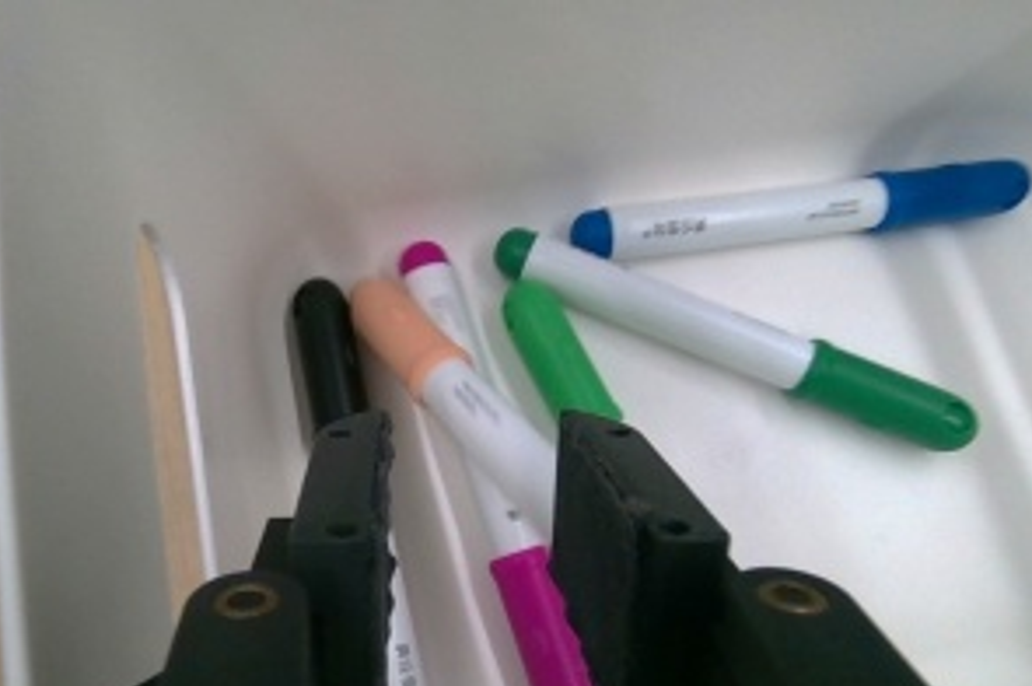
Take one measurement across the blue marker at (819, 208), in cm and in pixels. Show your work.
True size ≈ 13.1 cm
Edges: (571, 238), (1029, 184)
Size in the image = sqrt((1029 - 571)^2 + (238 - 184)^2) = 461 px
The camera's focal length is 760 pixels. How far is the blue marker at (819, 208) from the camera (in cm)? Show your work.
Depth = focal length * true size / size in the image = 760 * 13.1 / 461 = 21.6 cm
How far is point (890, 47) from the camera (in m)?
0.186
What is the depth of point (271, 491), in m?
0.202
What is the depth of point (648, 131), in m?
0.202
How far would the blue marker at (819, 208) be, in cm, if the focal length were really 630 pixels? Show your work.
Depth = focal length * true size / size in the image = 630 * 13.1 / 461 = 17.9 cm
